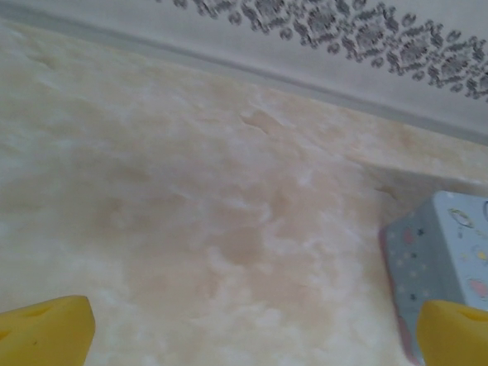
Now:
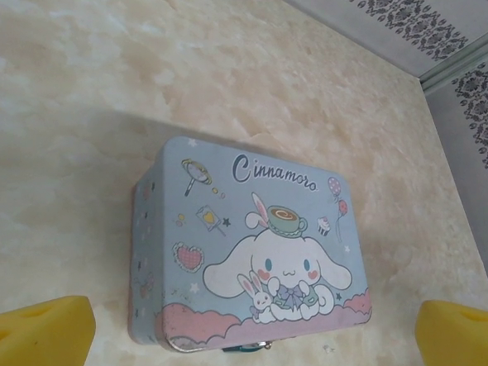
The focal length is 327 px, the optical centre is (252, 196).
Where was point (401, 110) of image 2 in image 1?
out of view
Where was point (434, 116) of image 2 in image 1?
out of view
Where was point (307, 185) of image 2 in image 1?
out of view
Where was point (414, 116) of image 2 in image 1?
out of view
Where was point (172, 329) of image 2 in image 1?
out of view
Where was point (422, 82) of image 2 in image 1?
out of view
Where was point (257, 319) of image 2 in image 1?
out of view
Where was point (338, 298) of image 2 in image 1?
out of view
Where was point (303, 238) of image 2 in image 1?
out of view
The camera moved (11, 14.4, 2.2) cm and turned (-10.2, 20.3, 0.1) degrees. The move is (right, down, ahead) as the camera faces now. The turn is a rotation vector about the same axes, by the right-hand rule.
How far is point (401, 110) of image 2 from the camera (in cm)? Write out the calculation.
Same point in image 1: out of view, so can't triangulate
Depth ≈ 61.4 cm
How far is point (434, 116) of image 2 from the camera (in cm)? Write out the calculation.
Same point in image 1: out of view, so can't triangulate
Depth ≈ 76.9 cm
